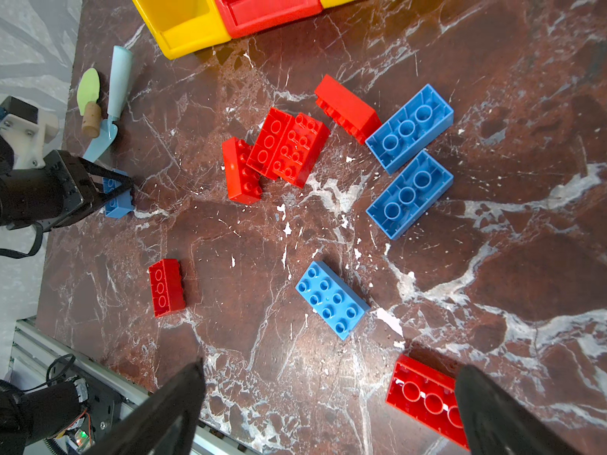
> As the camera sees it, how much left or right, up or down, and forward or back does the blue brick seen at (425,116) need to travel to get to the toy trowel seen at (121,60)?
left by 41 cm, up by 16 cm, forward by 20 cm
> If the blue lego seen at (425,179) had to go to where the toy trowel seen at (121,60) is, what would the move be in the camera's left/right, up/down and forward/back directions?
left by 41 cm, up by 21 cm, forward by 20 cm
> So the gripper opens to 6 cm. Is the blue brick seen at (425,116) too wide for it? (Y/N)
N
